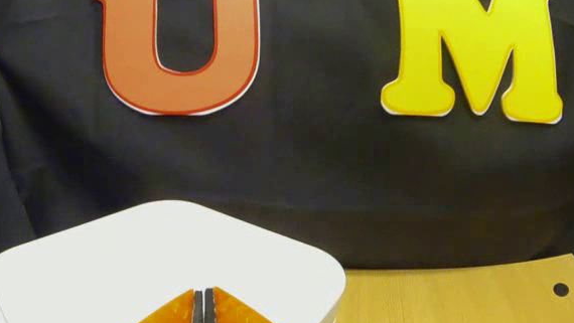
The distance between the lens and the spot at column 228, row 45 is 44.5 cm.
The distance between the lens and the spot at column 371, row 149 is 46.3 cm.
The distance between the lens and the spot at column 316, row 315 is 16.0 cm.
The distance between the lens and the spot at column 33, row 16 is 42.3 cm.
